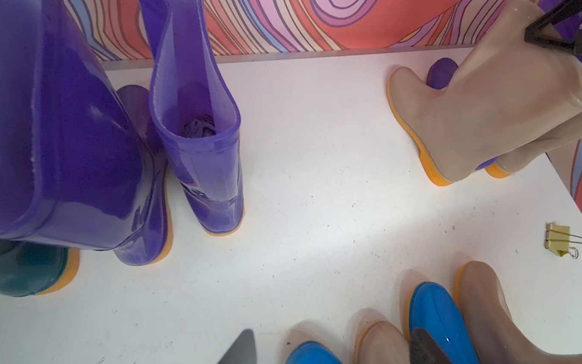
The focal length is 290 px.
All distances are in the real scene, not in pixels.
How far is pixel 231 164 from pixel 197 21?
0.310 ft

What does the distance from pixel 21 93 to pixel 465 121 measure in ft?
1.522

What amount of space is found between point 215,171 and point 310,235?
0.255 m

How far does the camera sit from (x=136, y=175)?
0.284 metres

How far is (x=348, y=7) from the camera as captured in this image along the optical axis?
54.6 cm

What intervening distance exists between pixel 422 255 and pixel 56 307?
48.4 cm

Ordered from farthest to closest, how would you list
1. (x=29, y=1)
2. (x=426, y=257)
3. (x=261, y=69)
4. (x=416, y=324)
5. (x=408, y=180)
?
(x=261, y=69)
(x=408, y=180)
(x=426, y=257)
(x=416, y=324)
(x=29, y=1)

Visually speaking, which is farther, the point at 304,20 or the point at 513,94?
the point at 304,20

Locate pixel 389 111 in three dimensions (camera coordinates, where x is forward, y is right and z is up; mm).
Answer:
(553, 199, 133)

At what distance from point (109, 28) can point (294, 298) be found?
18.69 inches

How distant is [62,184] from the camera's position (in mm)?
172

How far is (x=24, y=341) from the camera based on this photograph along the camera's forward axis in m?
0.356

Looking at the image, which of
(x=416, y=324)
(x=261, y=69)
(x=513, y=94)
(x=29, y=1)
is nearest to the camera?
(x=29, y=1)

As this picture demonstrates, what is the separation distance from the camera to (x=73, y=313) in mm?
370

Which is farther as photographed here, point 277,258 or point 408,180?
point 408,180

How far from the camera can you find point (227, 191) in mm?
255

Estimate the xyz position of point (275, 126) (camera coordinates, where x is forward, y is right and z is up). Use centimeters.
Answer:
(50.4, -2.3, 8.9)

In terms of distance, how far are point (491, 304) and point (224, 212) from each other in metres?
0.377

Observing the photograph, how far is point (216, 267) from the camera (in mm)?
405

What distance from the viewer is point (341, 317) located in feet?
1.295

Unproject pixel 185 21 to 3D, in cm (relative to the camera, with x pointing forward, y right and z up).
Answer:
(21.0, -7.0, 10.3)

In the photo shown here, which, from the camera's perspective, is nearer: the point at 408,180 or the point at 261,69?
the point at 408,180

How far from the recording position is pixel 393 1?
554 mm
